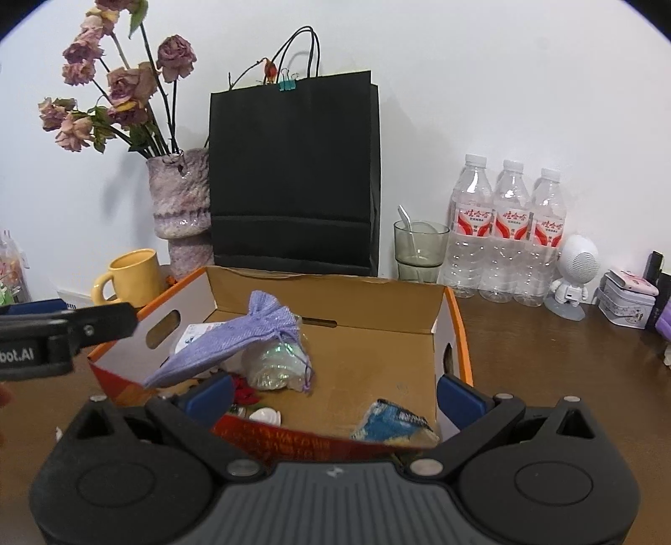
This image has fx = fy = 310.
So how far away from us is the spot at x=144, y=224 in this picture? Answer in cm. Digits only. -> 63.8
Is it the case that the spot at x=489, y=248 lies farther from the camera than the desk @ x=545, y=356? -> yes
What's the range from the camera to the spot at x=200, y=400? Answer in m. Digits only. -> 0.099
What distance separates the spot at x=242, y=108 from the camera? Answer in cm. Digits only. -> 37.4
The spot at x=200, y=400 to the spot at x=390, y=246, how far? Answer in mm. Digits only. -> 461
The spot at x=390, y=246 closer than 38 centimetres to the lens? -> no
